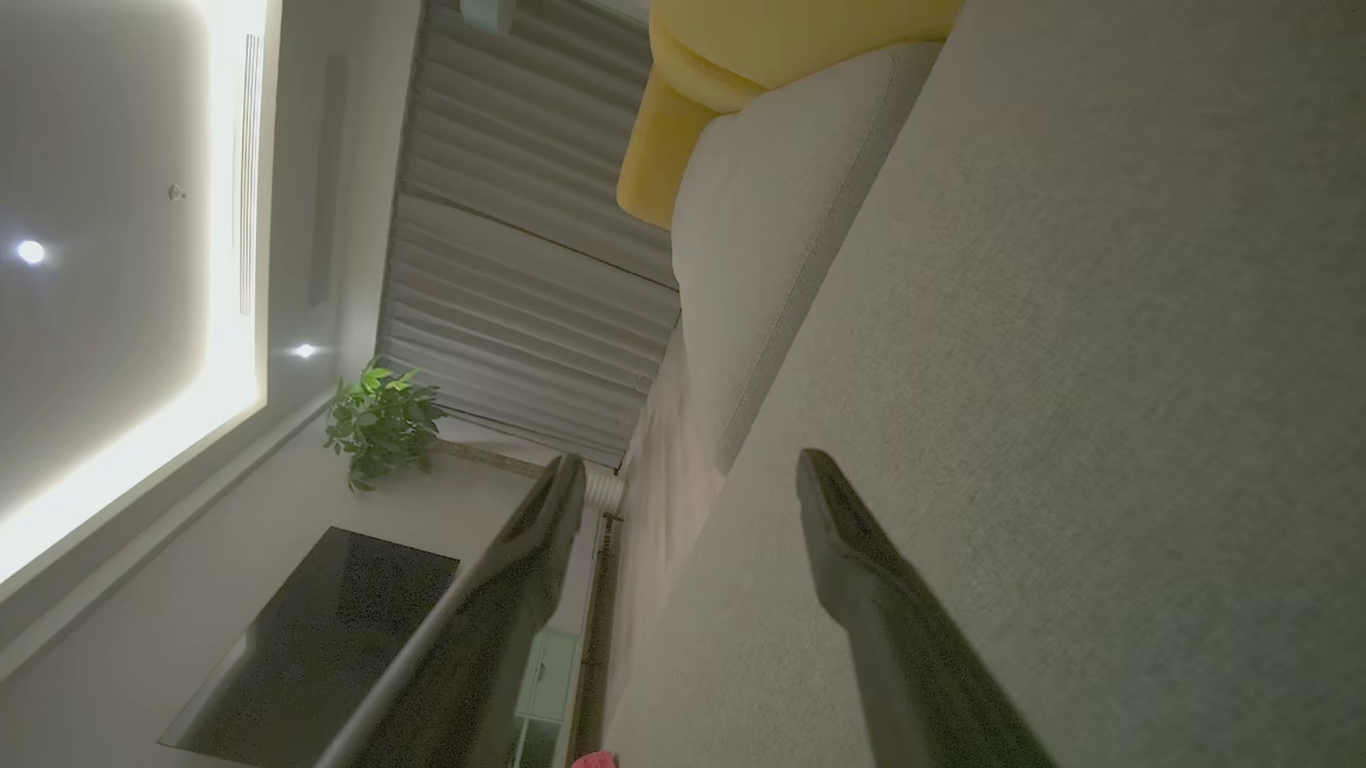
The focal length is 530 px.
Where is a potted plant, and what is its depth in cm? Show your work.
Location: (386, 412)
Opposite edges: (368, 490), (394, 373)
Apparent span = sqrt((394 - 368)**2 + (490 - 373)**2) = 120 px
Real span ~ 78.7 cm
Depth = focal length * real span / apparent span = 530 * 78.7 / 120 = 347.6 cm
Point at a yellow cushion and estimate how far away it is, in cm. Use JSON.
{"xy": [670, 118], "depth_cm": 252.6}
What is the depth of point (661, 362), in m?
4.05
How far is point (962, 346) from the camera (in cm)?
21.6
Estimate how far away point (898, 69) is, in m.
0.53
